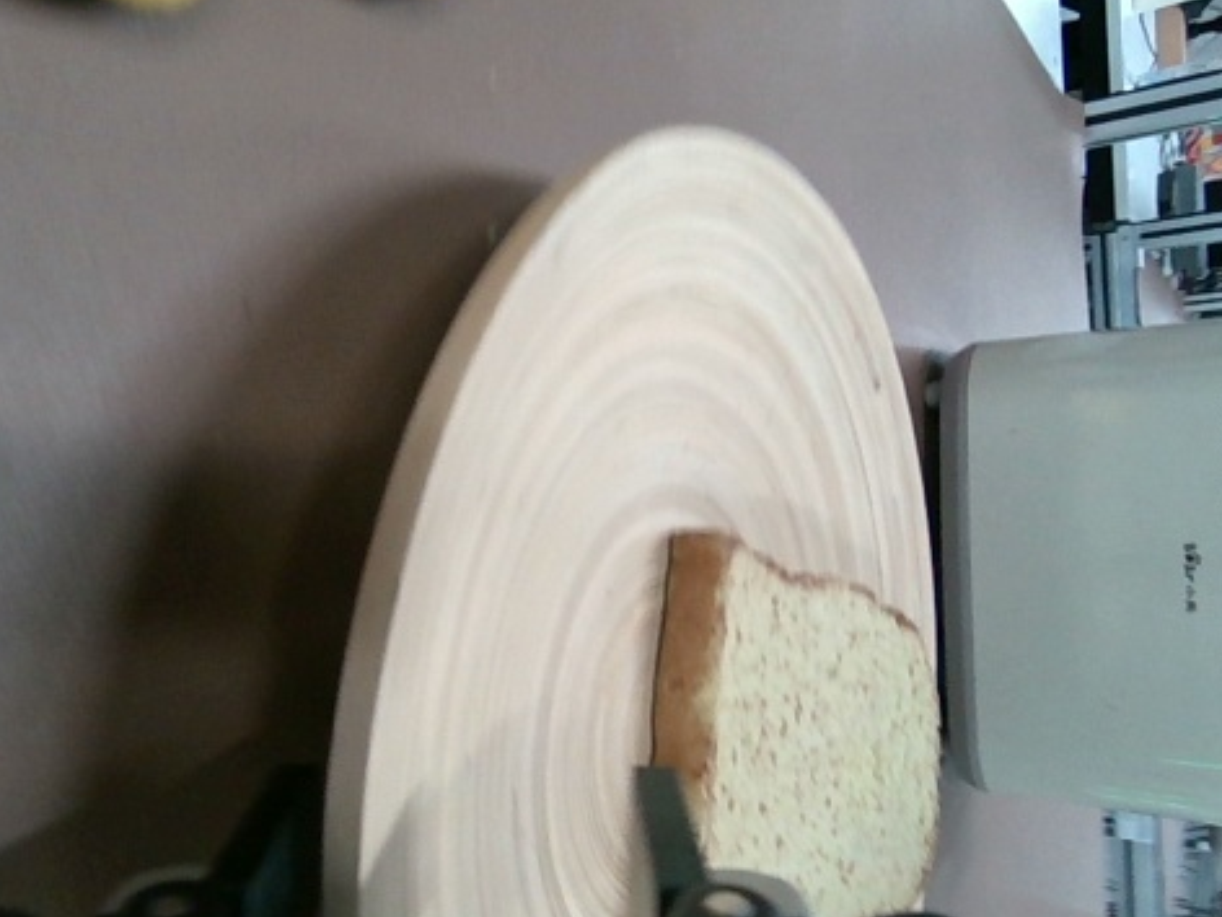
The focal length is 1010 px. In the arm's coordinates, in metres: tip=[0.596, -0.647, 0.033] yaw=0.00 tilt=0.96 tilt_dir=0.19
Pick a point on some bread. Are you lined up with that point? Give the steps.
Bread: at (816, 726)
Spot straight below the gripper: (437, 848)
Gap right in the image ≈ 0.150 m
Gap up in the image ≈ -0.002 m
Image right, in the arm's axes = (cos(yaw), sin(yaw)) = (cos(0.00), sin(0.00)) = (1.000, 0.000)
Image up, in the arm's axes = (-sin(yaw), cos(yaw)) = (0.000, 1.000)
Move = gap right × image right + gap up × image up = 0.150 × (1.000, 0.000) + (-0.002) × (0.000, 1.000) = (0.150, -0.002) m
New position = tip + move = (0.596, -0.647) + (0.150, -0.002) = (0.746, -0.649) m
Distance to move = √(0.150² + (-0.002)²) = 0.150 m
Lined up (within 0.02 m)? 0.150 ≥ 0.02, so no
